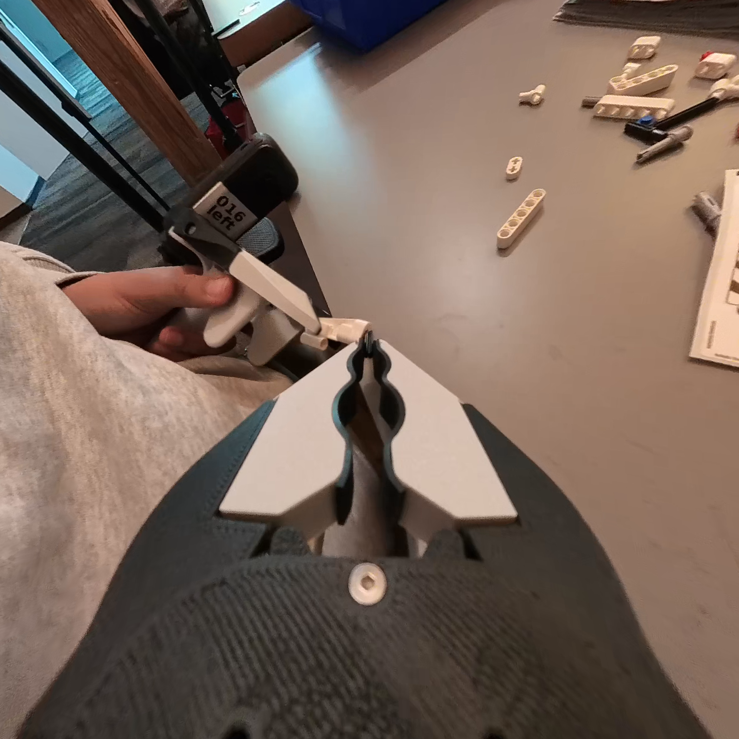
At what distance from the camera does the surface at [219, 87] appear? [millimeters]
around 1673 millimeters

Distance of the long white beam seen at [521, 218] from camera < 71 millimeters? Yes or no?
no

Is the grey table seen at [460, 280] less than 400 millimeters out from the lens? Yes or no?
yes

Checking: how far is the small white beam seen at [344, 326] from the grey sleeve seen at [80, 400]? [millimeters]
around 114 millimeters

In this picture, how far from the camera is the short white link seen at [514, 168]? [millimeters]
around 194 millimeters

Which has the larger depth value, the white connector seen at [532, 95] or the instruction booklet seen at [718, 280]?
the white connector

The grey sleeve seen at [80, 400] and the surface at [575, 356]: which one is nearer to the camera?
the grey sleeve seen at [80, 400]

